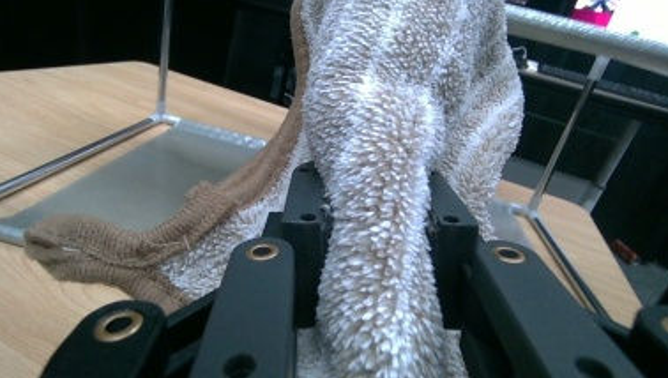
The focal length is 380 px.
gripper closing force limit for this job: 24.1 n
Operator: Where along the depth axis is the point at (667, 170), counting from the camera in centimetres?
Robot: 165.1 cm.
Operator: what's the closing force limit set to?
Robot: the closing force limit is 24.1 n.
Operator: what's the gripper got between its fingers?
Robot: a fuzzy white and tan cloth
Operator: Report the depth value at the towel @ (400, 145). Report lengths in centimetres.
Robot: 8.9 cm.
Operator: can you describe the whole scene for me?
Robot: a fluffy white and tan cloth with a brown ribbed border hangs between the black fingers of a gripper. behind it there's a light wooden table with a metal frame and a flat grey panel on it. the background is mostly dark, with a bright patch and something pink at the top right.
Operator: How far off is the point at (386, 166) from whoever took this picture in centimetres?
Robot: 8.7 cm.
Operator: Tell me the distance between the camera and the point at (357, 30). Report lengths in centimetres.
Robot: 9.8 cm.
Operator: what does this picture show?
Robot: a black gripper has hold of a fuzzy white and tan cloth with a brown knitted edge, above a wooden table.
